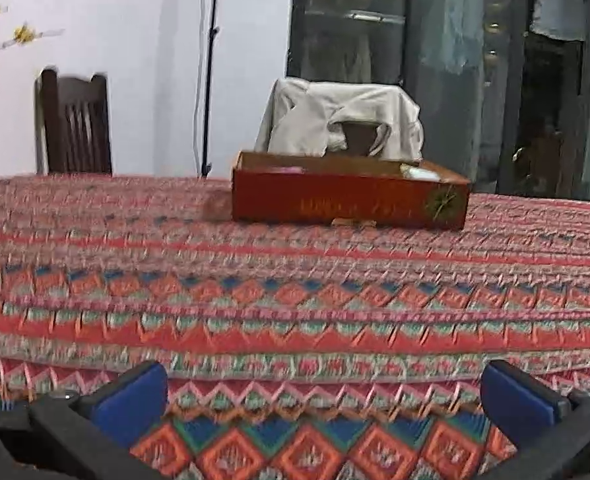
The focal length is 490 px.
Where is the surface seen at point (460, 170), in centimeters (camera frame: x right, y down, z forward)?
(85.3, -36.2, 244.1)

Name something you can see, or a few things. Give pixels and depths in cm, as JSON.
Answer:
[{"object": "beige jacket", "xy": [340, 121], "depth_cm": 158.7}, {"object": "patterned tablecloth", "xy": [303, 306], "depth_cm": 39.8}, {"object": "red snack box", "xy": [350, 198], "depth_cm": 65.3}]

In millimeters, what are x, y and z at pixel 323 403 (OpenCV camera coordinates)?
(15, 92, 267)

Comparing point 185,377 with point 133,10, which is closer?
point 185,377

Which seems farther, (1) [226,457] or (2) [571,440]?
(1) [226,457]

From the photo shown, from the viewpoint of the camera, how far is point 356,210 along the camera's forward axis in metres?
0.659

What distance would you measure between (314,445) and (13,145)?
955 millimetres

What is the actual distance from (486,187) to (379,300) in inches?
89.74

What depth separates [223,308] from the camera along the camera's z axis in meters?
0.383

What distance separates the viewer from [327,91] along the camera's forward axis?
1.570 m

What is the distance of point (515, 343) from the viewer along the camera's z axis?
0.342 meters

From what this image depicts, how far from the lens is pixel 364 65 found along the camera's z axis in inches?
90.42

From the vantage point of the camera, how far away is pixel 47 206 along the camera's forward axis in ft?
2.224

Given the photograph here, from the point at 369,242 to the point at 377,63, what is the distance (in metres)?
1.945

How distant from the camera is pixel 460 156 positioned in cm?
242.4

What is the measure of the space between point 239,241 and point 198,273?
0.372 feet

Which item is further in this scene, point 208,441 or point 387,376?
point 387,376

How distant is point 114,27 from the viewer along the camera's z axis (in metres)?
1.451
